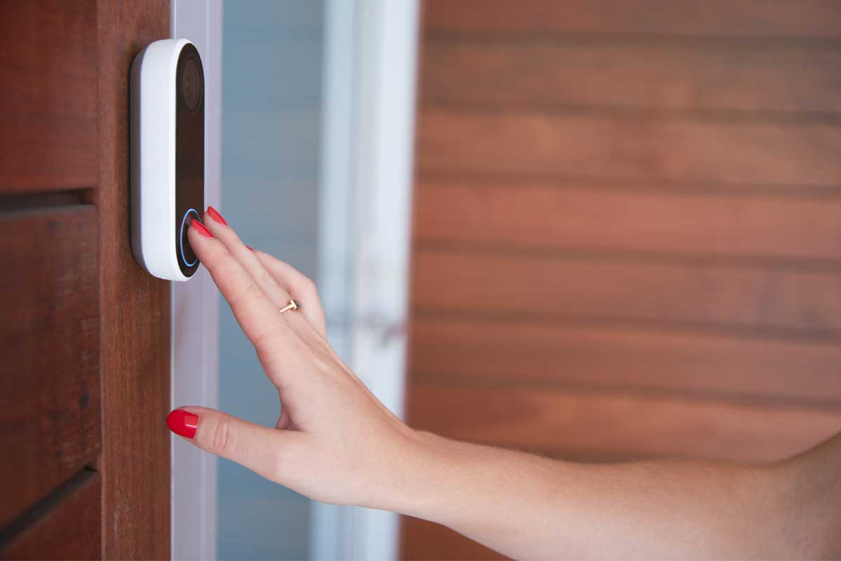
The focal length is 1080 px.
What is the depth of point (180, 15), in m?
0.620
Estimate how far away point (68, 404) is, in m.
0.512
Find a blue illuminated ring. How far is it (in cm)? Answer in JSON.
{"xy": [182, 236], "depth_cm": 58.7}
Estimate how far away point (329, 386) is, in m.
0.630
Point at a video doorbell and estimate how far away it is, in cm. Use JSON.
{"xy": [167, 156], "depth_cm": 56.2}
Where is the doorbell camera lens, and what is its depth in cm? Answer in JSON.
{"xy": [190, 84], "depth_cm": 58.9}
